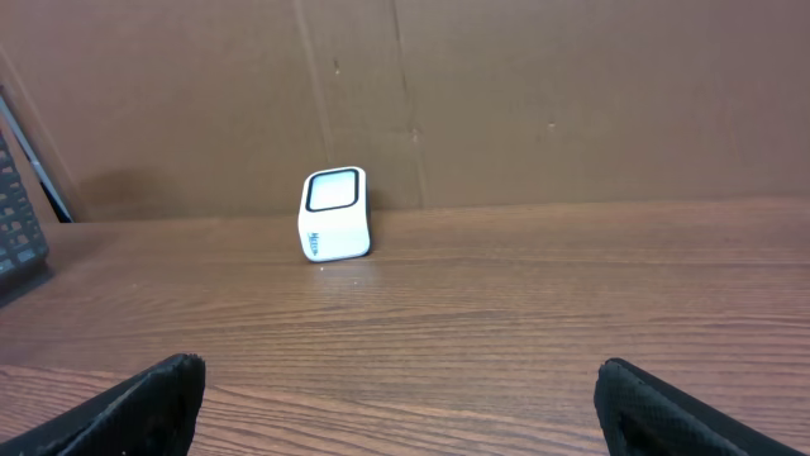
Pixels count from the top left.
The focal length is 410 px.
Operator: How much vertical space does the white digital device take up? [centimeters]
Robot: approximately 8.7 centimeters
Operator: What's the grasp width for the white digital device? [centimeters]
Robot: approximately 9.1 centimeters
